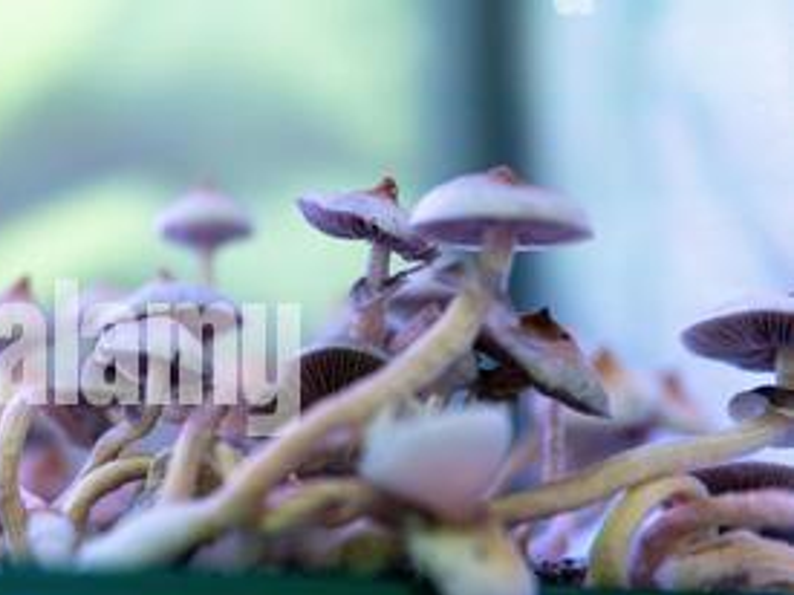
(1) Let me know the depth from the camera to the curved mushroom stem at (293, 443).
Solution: 0.323 meters
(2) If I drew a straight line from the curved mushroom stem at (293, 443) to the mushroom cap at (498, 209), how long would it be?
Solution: 0.045 meters
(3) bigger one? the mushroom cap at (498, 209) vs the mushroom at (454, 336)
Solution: The mushroom
